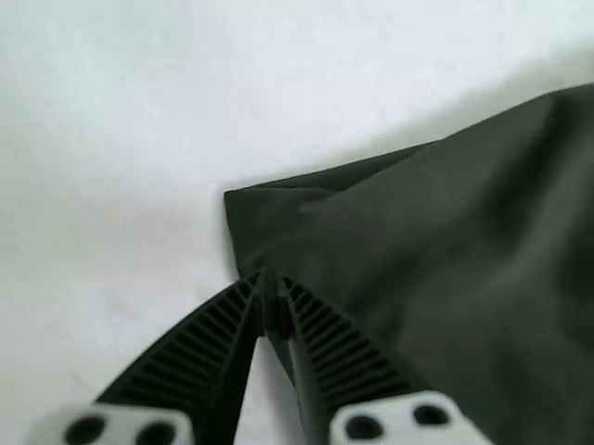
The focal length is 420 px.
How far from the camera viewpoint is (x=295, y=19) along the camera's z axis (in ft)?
0.47

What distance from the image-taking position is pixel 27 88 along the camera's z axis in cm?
15.2

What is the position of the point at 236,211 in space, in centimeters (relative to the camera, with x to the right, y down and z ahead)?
(-1.9, -0.2, 16.1)

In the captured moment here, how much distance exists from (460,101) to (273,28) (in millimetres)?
68

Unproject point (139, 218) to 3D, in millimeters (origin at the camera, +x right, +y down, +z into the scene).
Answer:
(-58, 0, 167)

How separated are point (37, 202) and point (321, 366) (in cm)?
13.5

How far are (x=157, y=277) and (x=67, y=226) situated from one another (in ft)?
0.13

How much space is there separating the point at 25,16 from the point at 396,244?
6.03 inches

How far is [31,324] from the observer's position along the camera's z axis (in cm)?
18.3

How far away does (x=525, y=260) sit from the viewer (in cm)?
15.4

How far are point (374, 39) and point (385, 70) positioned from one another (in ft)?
0.04

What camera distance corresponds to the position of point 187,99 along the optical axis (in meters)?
0.15

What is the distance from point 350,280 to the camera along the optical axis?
0.16 m

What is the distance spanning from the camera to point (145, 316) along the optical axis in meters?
0.18

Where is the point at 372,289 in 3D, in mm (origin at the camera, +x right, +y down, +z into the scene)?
(33, 28, 163)

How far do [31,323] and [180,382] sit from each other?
13.2cm

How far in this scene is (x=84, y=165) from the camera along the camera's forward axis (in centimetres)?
16.0

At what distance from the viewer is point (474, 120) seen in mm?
147
